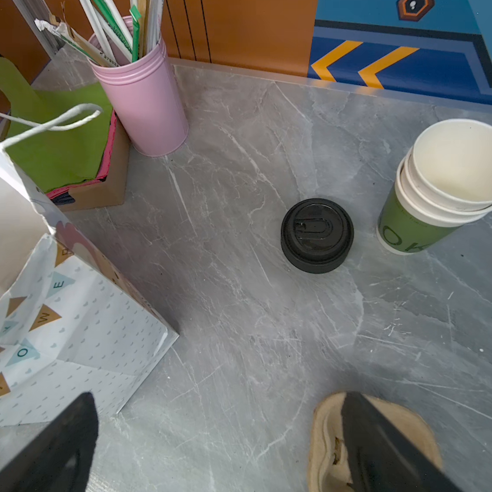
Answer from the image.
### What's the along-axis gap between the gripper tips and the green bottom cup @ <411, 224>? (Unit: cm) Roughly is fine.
Roughly 22 cm ahead of the tips.

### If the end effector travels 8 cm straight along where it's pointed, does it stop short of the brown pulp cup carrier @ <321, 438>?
Yes.

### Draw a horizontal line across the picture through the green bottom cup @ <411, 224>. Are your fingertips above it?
No.

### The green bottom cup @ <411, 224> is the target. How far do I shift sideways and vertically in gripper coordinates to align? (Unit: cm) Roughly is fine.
Aligning the claw with the green bottom cup @ <411, 224> in the gripper's own frame takes 21 cm right and 4 cm down.

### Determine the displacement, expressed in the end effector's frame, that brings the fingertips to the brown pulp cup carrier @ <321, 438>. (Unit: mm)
Move 96 mm right, 183 mm down and 98 mm forward.

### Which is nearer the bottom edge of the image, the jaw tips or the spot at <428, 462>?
The spot at <428, 462> is closer to the bottom edge than the jaw tips.

